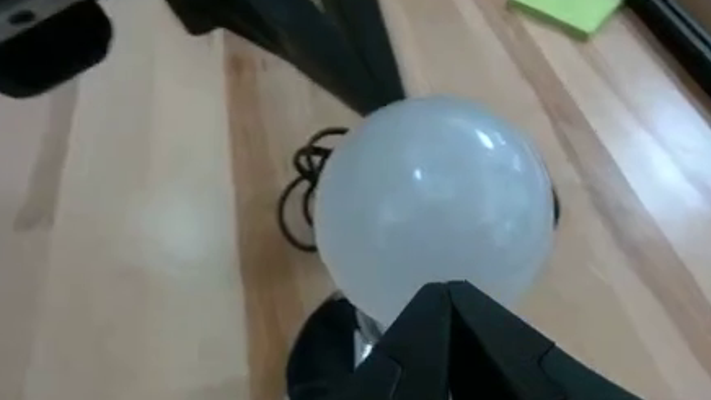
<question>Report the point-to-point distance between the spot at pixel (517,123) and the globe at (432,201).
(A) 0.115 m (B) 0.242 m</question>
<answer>B</answer>
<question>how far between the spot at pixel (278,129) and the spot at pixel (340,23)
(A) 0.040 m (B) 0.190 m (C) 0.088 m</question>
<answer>B</answer>
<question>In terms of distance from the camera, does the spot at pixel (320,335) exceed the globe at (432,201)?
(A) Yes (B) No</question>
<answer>A</answer>
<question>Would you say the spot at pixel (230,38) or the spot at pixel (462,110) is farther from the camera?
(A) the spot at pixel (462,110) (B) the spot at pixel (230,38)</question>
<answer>B</answer>
